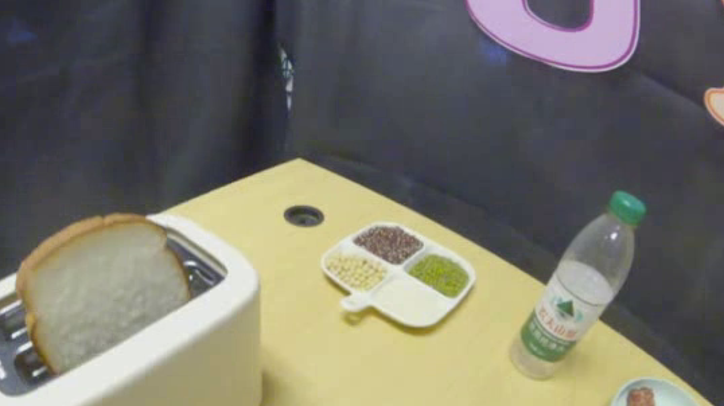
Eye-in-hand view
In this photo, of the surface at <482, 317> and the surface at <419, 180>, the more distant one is the surface at <419, 180>.
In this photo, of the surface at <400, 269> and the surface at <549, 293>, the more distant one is the surface at <400, 269>.
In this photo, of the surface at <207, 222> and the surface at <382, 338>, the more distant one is the surface at <207, 222>.
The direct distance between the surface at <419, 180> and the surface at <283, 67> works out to 33 cm.
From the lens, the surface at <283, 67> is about 76 cm away.
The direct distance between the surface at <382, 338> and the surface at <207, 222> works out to 30 cm.
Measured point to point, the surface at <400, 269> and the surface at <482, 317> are 12 cm apart.
